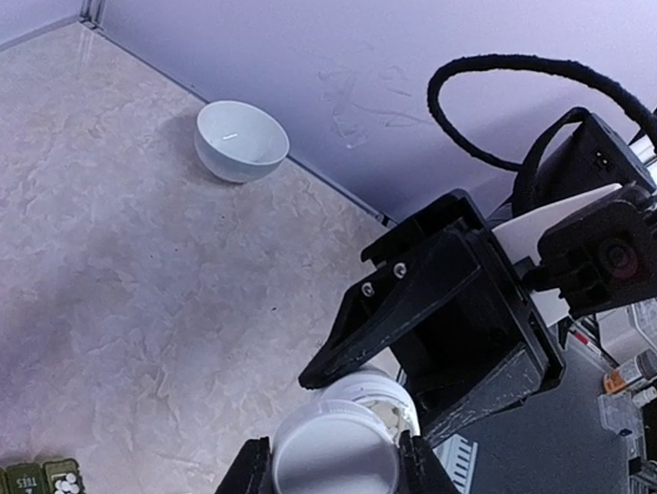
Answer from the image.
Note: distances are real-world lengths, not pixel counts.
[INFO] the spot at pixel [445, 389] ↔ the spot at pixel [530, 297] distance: 5 centimeters.
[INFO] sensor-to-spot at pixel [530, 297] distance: 18 centimeters.
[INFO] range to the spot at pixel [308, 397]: 42 centimeters.
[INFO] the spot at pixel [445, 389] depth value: 17 centimeters.
